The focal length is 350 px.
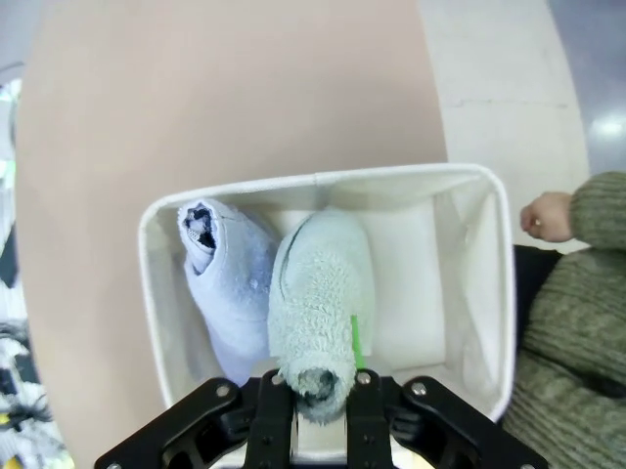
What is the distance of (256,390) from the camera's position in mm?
102

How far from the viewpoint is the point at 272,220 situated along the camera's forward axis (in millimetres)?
378

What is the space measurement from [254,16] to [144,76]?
6.19 inches

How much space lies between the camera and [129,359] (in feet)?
1.290

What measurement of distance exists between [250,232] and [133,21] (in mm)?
377

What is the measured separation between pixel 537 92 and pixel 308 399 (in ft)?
5.298

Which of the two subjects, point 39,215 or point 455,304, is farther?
point 39,215

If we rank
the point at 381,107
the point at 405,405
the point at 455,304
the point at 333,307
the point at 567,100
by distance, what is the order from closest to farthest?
the point at 405,405 < the point at 333,307 < the point at 455,304 < the point at 381,107 < the point at 567,100

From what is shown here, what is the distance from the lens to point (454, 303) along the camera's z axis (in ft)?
1.110

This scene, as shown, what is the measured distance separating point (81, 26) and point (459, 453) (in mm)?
615

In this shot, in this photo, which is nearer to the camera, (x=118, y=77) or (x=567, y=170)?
(x=118, y=77)

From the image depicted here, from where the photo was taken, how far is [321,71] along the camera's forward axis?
372 millimetres

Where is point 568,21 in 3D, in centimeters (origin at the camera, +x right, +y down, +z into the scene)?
(129.9, -113.3, 119.9)

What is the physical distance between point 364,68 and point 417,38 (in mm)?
82

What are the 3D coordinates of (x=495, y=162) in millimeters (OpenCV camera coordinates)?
(701, -310, 1225)

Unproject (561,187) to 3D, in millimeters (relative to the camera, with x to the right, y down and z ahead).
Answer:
(1043, -235, 1225)

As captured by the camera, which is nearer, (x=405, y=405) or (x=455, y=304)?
(x=405, y=405)

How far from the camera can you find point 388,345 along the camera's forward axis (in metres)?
0.381

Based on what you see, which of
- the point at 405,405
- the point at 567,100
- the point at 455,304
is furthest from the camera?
the point at 567,100

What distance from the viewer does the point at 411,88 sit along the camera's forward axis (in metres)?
0.370

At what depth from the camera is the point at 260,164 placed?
37.8cm

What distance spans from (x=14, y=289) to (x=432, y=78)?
835mm

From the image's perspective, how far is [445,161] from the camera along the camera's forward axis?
37.3cm
